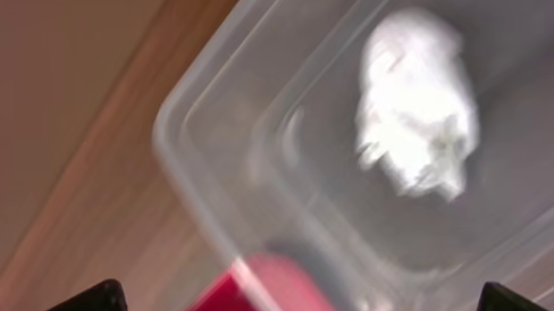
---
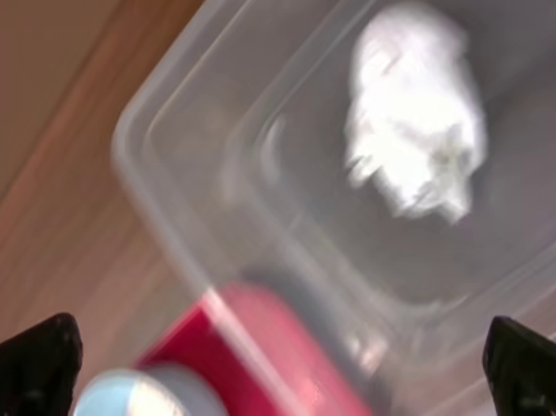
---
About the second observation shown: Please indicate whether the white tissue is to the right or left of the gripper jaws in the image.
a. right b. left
a
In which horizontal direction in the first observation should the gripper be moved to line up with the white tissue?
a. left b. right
b
